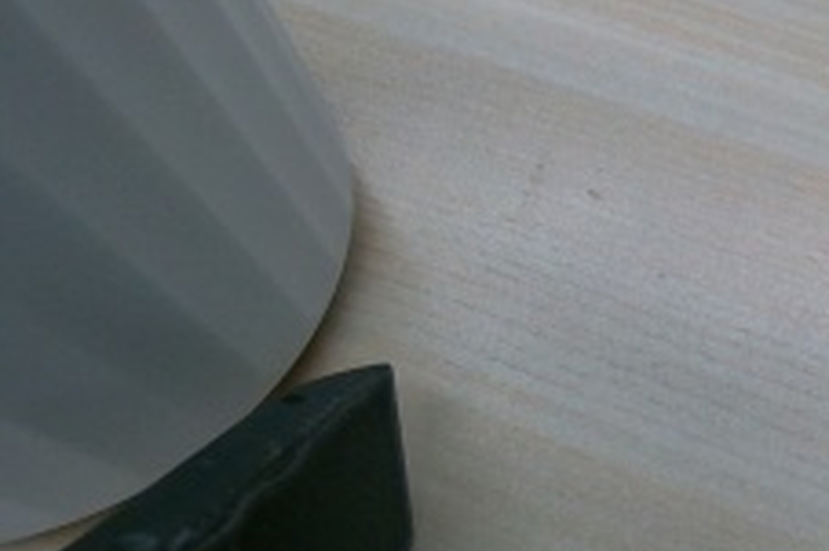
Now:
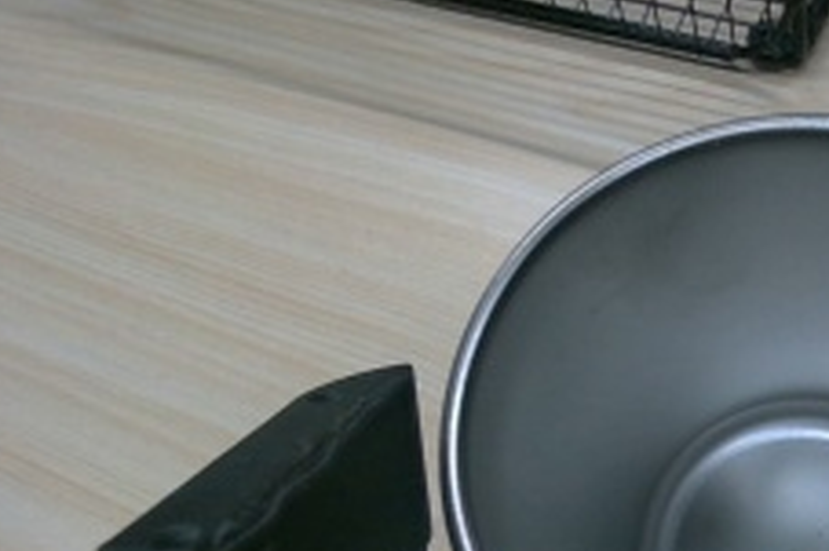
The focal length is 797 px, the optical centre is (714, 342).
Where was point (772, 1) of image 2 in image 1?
out of view
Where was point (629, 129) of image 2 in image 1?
out of view
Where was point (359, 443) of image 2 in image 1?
on the gripper
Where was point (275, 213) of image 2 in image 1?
out of view
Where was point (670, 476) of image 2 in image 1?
out of view
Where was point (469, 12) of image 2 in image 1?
out of view
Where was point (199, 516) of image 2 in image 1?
on the gripper
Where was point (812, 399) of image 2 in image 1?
out of view
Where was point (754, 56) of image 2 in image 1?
out of view
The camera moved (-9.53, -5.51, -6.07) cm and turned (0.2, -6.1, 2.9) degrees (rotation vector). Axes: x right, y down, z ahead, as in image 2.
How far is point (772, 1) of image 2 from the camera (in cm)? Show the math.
Match in image 1: out of view, so can't triangulate
Depth ≈ 26.4 cm
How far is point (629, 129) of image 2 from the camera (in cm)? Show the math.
Match in image 1: out of view, so can't triangulate
Depth ≈ 25.1 cm
